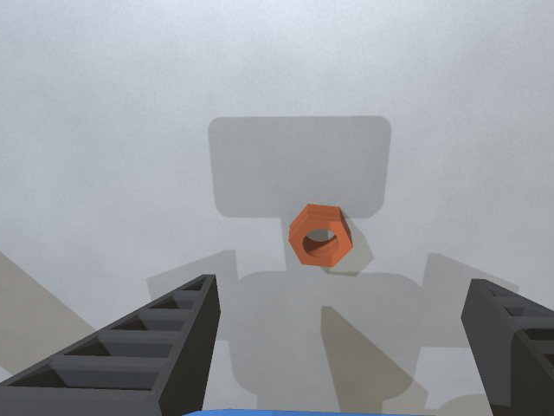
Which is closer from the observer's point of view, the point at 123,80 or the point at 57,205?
the point at 123,80

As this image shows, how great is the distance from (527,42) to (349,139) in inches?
2.17

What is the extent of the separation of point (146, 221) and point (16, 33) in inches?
2.75

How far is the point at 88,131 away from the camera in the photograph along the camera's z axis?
0.132 metres

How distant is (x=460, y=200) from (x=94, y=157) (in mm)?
126

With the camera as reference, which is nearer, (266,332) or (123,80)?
(123,80)

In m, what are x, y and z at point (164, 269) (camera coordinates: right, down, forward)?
(-0.045, 0.024, 0.159)

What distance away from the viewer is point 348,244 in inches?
5.28

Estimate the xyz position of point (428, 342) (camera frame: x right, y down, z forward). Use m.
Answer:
(0.066, 0.058, 0.169)

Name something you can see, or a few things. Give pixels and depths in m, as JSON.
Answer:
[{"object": "nut", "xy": [323, 249], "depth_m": 0.142}]

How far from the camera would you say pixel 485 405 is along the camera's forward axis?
7.37 inches

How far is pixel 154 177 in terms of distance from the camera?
5.45 inches

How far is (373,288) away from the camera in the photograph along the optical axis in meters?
0.156

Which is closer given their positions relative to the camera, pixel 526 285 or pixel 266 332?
pixel 526 285

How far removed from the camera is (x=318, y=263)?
13.9 centimetres

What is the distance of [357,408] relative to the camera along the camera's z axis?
0.642 feet

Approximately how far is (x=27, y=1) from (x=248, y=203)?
8.7cm

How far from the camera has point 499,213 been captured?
135mm
